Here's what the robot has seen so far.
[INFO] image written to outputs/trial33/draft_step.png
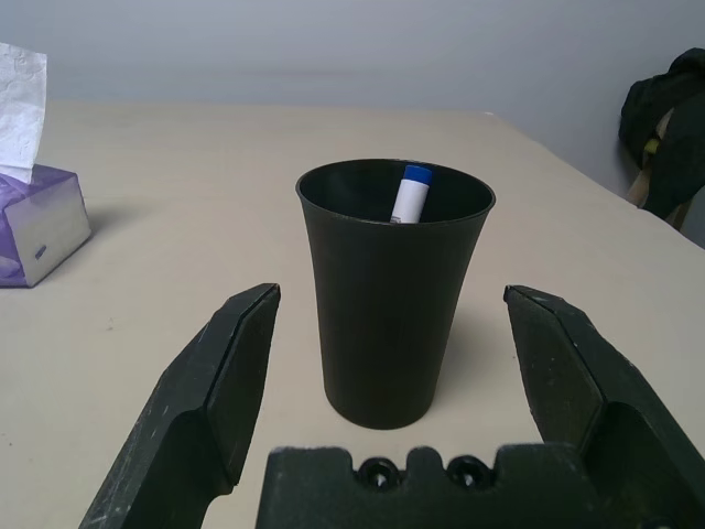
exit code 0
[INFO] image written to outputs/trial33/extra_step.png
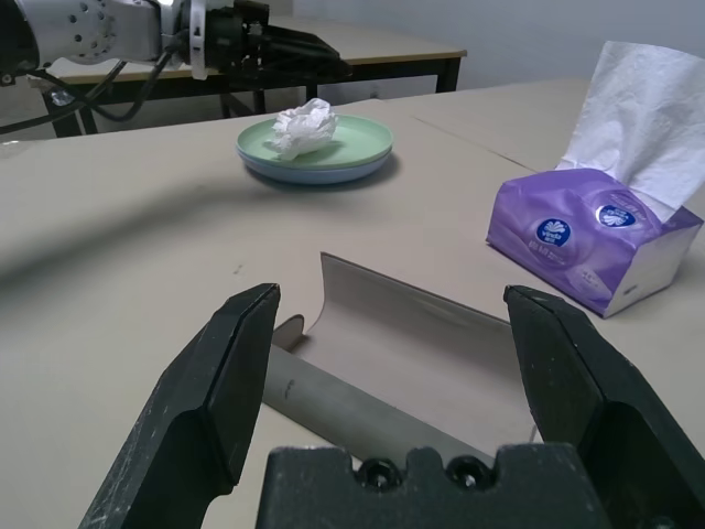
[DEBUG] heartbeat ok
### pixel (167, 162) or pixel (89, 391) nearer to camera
Closer: pixel (89, 391)

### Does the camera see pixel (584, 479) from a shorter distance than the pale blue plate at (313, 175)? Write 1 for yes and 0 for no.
1

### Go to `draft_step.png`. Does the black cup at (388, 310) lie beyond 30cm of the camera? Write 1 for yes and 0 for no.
0

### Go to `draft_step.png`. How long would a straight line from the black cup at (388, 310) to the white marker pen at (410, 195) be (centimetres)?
Somewhere around 6.3cm.

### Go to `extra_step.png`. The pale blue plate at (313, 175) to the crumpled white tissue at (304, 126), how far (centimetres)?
The distance is about 8.1cm.

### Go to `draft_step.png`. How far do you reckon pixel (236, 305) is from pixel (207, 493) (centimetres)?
Just about 4.1cm.

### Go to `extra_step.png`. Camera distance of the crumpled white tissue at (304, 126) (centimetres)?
I'd estimate 50.8cm.

